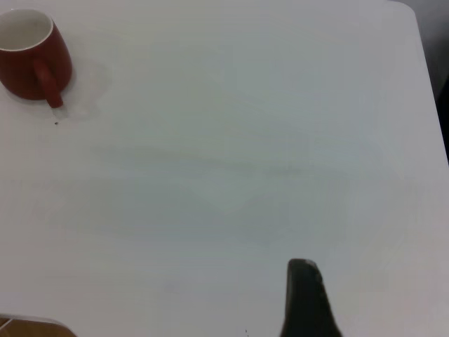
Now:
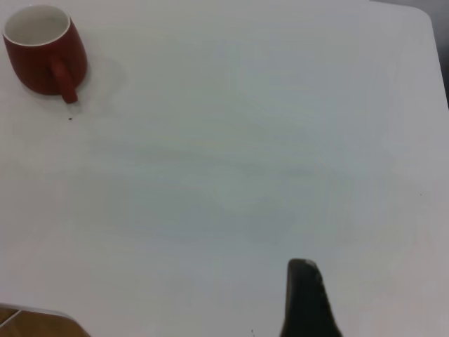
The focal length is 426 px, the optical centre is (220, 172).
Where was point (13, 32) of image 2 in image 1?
out of view
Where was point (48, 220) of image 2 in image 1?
[37, 227]
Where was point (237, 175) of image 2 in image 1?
[227, 174]
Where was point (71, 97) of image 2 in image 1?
[57, 101]
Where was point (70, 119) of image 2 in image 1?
[56, 123]
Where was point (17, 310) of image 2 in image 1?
[8, 319]
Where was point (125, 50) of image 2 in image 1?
[110, 52]
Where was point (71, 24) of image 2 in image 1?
[55, 28]
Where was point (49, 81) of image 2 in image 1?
[33, 86]
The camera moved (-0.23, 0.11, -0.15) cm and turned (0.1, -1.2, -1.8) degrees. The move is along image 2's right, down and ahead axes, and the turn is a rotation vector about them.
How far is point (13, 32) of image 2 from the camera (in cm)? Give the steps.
Match in image 1: out of view, so can't triangulate
Depth by eye: about 52.8 cm
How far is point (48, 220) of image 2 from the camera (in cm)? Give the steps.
Match in image 1: (37, 227)
Lens distortion: small
Without the rotation = (37, 227) rotated by (-0.1, 1.2, 1.8) degrees = (46, 222)
Shift in x = 46 - 48 = -2 px, too small to triangulate
Depth by eye: about 49.4 cm
